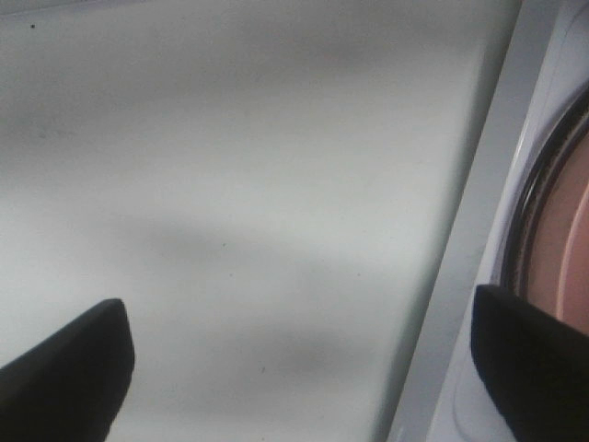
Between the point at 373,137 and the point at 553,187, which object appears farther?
the point at 373,137

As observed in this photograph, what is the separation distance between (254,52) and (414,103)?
9.2 centimetres

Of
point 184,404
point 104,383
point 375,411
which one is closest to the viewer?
point 104,383

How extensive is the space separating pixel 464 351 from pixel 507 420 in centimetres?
13.8

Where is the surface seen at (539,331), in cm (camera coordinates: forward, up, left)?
(9.3, -2.5, -4.9)

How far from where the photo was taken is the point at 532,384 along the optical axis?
0.310 ft

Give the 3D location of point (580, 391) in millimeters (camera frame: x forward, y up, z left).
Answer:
(80, -32, -49)

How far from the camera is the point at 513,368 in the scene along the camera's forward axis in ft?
0.331

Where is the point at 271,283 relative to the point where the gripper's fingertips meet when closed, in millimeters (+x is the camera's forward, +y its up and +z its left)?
(123, -10, 12)

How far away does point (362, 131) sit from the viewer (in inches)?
9.80

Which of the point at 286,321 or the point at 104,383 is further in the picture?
the point at 286,321

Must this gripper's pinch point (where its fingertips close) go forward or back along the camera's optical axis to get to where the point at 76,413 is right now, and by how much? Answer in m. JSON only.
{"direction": "back", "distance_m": 0.027}

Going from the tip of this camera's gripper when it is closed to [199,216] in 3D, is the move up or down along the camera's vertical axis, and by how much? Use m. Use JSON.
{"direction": "up", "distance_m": 0.025}

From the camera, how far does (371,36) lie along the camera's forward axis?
24.4 cm

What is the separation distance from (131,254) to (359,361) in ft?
0.460

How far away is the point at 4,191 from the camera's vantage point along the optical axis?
203mm

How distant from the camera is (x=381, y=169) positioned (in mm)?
254

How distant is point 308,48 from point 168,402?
0.194m

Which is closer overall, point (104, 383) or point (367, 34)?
point (104, 383)

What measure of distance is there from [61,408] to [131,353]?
34mm

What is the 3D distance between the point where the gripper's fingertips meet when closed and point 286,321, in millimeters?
133

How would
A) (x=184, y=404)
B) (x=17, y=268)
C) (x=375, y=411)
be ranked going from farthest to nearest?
(x=375, y=411) → (x=184, y=404) → (x=17, y=268)

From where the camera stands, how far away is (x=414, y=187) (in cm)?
26.1

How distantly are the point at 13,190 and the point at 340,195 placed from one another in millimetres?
155

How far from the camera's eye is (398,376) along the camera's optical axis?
27.5cm

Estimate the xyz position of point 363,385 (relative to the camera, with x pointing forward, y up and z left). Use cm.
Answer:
(26.8, -10.5, -3.9)

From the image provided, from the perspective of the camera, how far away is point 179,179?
0.224 metres
